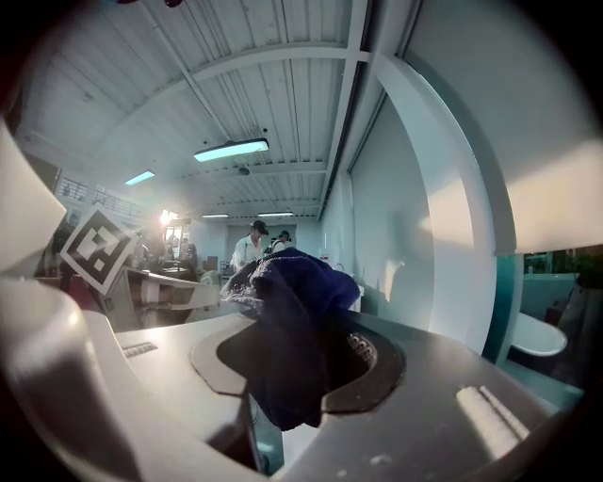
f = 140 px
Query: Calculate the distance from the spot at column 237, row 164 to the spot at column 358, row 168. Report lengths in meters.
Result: 2.118m.
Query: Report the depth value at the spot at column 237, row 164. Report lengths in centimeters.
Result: 236.5cm.
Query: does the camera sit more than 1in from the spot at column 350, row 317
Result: Yes.
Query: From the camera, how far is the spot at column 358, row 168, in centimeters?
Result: 179.7cm.
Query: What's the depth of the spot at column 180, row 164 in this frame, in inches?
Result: 80.5in.
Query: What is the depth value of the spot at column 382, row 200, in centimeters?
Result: 120.4cm.
